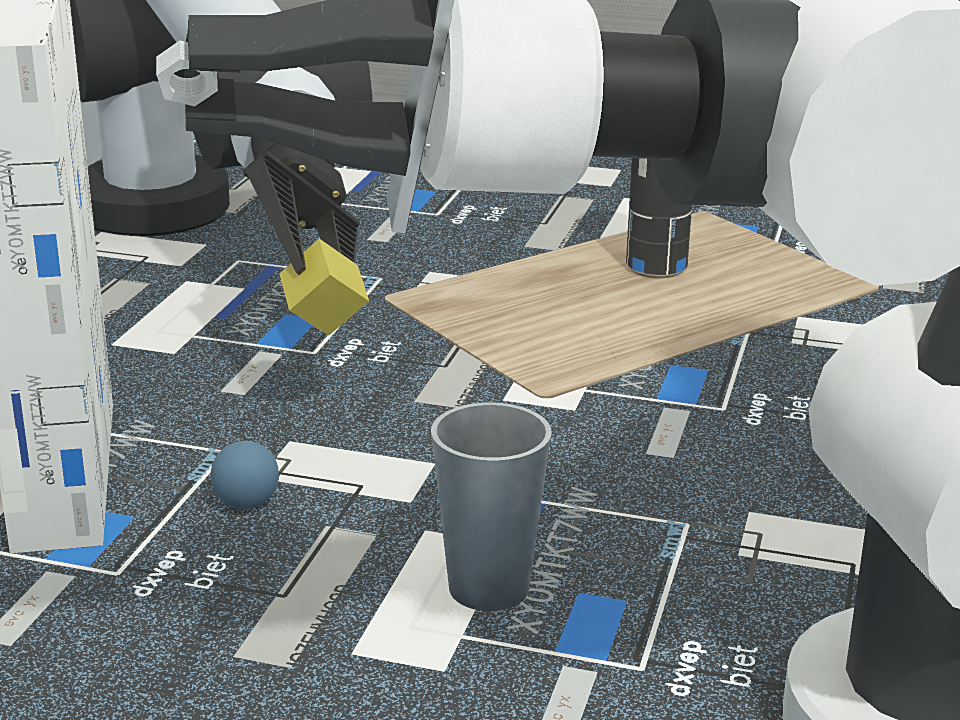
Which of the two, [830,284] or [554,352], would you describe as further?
[830,284]

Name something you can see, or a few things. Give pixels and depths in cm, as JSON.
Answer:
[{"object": "ball", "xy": [244, 474], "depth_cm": 94.8}, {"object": "block", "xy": [324, 288], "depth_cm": 99.6}]

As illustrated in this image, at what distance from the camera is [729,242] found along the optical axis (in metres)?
1.387

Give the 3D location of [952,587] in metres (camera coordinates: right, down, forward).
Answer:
(0.205, 0.099, 0.669)

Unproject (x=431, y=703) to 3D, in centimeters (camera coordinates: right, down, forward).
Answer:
(-2.5, 17.9, 80.3)

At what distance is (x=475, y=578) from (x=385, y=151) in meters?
0.358

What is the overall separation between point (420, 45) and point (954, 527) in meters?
0.310

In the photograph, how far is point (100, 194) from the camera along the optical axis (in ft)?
4.552

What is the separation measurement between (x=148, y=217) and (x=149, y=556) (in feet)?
1.731

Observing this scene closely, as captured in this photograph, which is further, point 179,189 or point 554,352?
point 179,189

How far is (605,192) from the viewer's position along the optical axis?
4.946 ft

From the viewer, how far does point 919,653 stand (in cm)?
72.0

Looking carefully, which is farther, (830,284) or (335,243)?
(830,284)

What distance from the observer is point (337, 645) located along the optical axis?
847mm

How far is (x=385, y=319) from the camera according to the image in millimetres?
1234

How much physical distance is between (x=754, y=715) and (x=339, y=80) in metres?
0.598

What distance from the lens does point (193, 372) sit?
1146 mm

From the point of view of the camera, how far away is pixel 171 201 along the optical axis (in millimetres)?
1382
